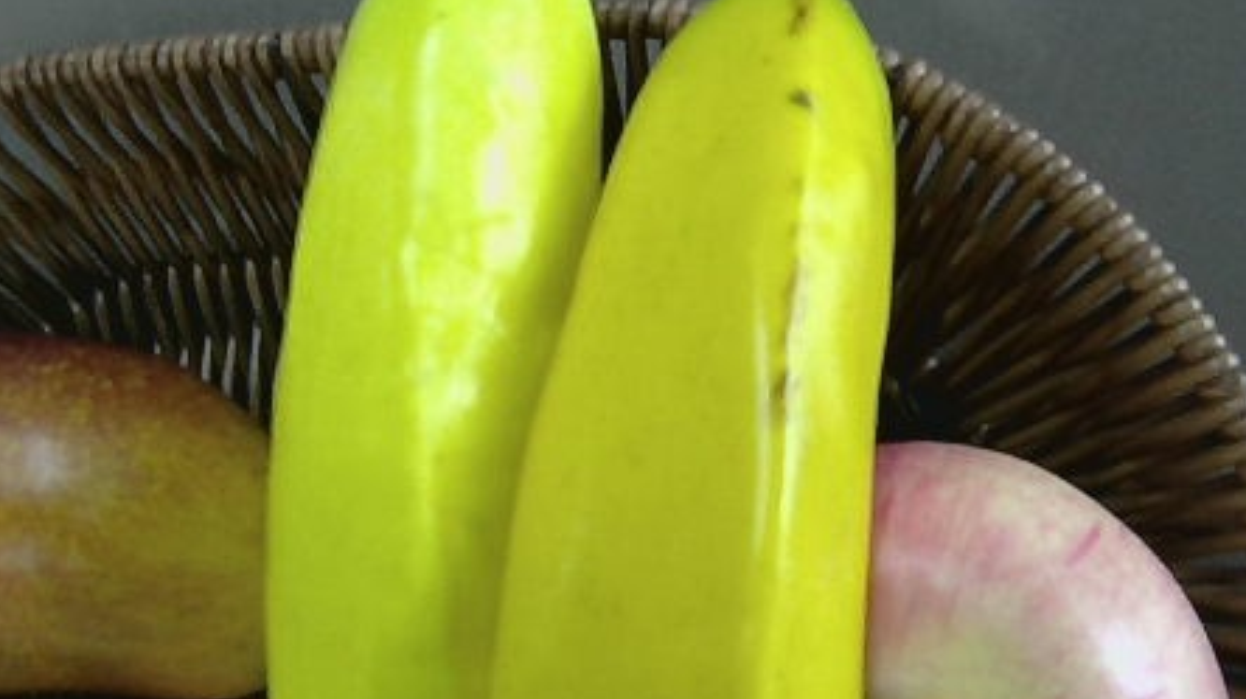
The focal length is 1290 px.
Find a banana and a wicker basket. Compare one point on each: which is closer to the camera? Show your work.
Banana: at (680, 638), depth ≈ 13.9 cm
Wicker basket: at (110, 189), depth ≈ 25.9 cm
Comparison: 13.9 < 25.9
Closer to the camera: banana
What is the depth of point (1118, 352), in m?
0.208
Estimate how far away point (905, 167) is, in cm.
21.6
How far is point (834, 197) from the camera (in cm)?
15.5
